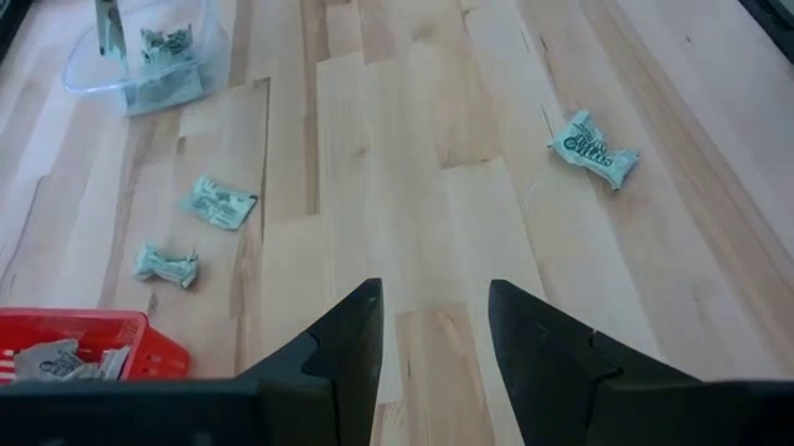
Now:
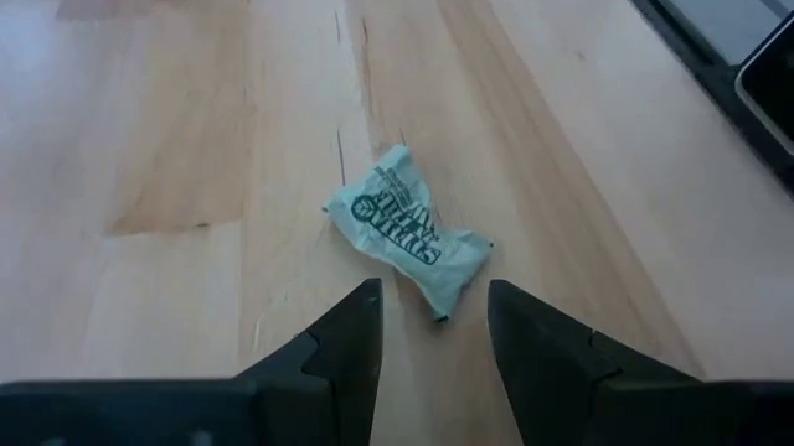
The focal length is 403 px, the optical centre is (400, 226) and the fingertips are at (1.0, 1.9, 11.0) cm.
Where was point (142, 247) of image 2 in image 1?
[459, 172]
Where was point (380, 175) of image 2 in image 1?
[575, 127]
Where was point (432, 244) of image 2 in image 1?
[607, 157]
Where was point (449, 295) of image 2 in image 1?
[618, 178]
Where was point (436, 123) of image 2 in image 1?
[597, 96]
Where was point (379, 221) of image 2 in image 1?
[578, 148]
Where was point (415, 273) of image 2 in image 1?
[600, 170]
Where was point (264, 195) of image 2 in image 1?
[511, 142]
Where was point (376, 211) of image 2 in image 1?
[576, 144]
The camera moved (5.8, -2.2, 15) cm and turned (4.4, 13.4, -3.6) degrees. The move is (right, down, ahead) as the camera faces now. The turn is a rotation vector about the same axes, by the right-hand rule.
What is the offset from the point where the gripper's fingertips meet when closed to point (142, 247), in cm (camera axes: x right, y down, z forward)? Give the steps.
Same point in image 1: (459, 172)
Lens distortion: small
With the camera's turn undone = (459, 172) rotated by (-4.4, -13.4, 3.6) degrees = (366, 204)
Shift in x = 366 - 142 = 224 px
Pixels from centre = 366 - 400 = -34 px
Depth = (focal length * move right - pixels from centre * move ahead) / shift = (403 * 5.8 - (-34) * 15) / 224 = (2337.4 - (-510)) / 224 = 2847.4 / 224 = 12.7 cm
Right of the camera = (x - centre x) * depth / focal length = (142 - 400) * 12.7 / 403 = -8.1 cm
Down from the camera = (y - centre y) * depth / focal length = (247 - 226) * 12.7 / 403 = 0.7 cm
From the fingertips = (right, down, depth) - fingertips = (-8.1, 0.7, 12.7) - (1.0, 1.9, 11.0) = (-9.1, -1.2, 1.7) cm
Would closing now pinch that exact spot? no
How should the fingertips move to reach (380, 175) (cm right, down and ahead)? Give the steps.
Same point in image 1: (575, 127)
Lens distortion: small
With the camera's turn undone = (575, 127) rotated by (-4.4, -13.4, 3.6) degrees = (474, 172)
Shift in x = 474 - 380 = 94 px
Pixels from centre = 474 - 400 = 74 px
Depth = (focal length * move right - pixels from centre * move ahead) / shift = (403 * 5.8 - 74 * 15) / 94 = (2337.4 - 1110) / 94 = 1227.4 / 94 = 13.1 cm
Right of the camera = (x - centre x) * depth / focal length = (380 - 400) * 13.1 / 403 = -0.7 cm
Down from the camera = (y - centre y) * depth / focal length = (175 - 226) * 13.1 / 403 = -1.7 cm
From the fingertips = (right, down, depth) - fingertips = (-0.7, -1.7, 13.1) - (1.0, 1.9, 11.0) = (-1.7, -3.6, 2.1) cm
Would closing now pinch that exact spot? no
